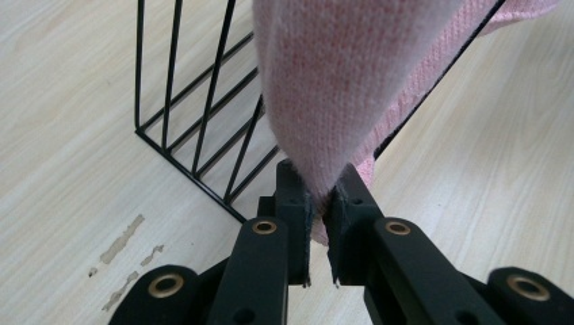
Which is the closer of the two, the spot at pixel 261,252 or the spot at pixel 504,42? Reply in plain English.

Depth-wise, of the spot at pixel 261,252 and the spot at pixel 504,42, the nearer is the spot at pixel 261,252.

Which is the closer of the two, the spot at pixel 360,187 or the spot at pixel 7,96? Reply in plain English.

Depth-wise, of the spot at pixel 360,187 and the spot at pixel 7,96, the nearer is the spot at pixel 360,187.

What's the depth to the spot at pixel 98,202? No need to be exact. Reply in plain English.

By my estimate, the spot at pixel 98,202 is 22 cm from the camera.

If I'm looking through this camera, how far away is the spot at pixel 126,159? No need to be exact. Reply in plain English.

The camera depth at the spot at pixel 126,159 is 23 cm.

